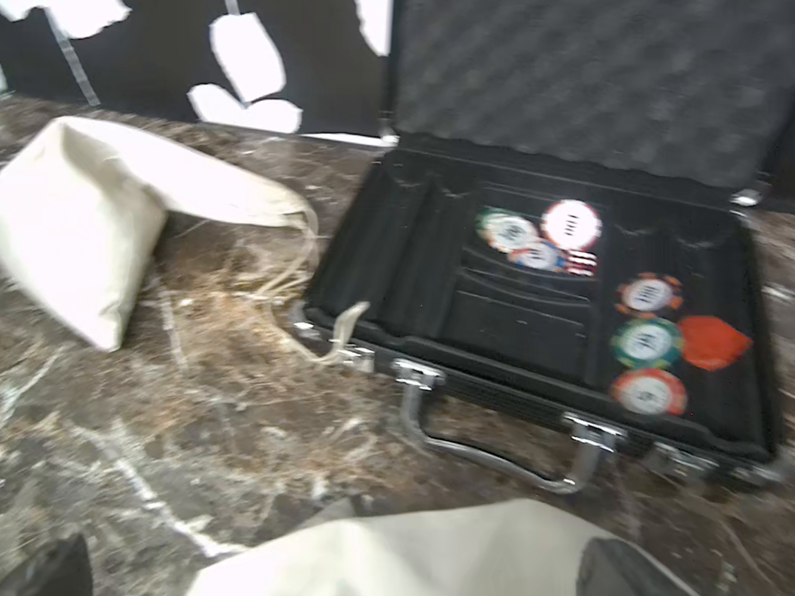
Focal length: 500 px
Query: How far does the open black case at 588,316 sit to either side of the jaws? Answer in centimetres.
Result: 18.5 centimetres to the right
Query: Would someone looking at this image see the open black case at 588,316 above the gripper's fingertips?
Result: yes
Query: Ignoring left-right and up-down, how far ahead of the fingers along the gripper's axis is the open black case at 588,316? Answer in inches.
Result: roughly 9.8 inches
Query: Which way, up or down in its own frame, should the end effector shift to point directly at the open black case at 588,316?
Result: down
